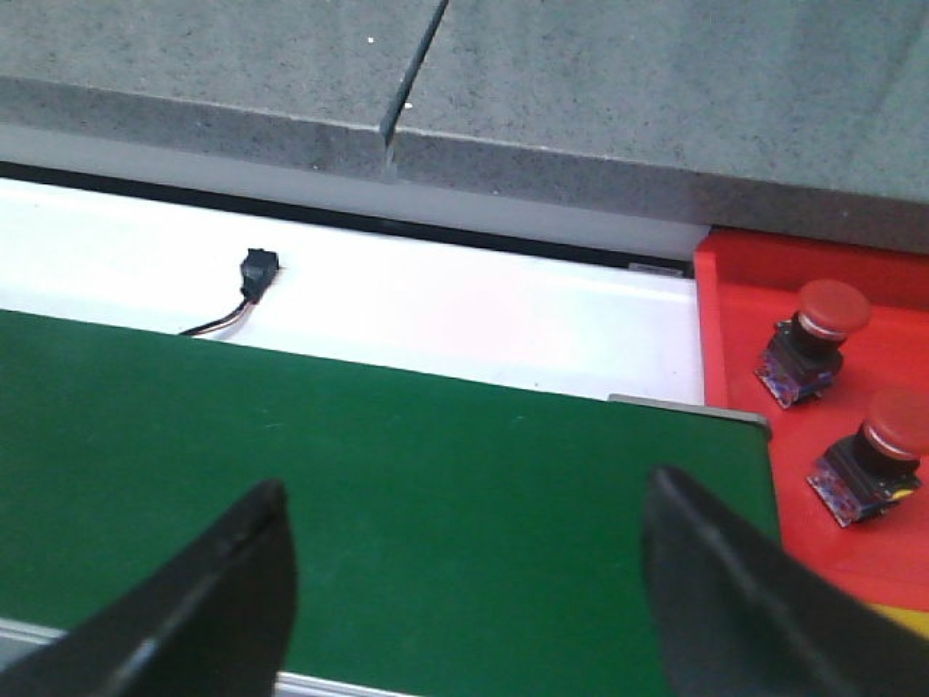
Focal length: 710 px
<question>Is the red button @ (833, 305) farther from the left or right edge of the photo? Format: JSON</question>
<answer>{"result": "left"}</answer>
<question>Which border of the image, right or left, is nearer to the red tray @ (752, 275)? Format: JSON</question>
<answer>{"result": "right"}</answer>
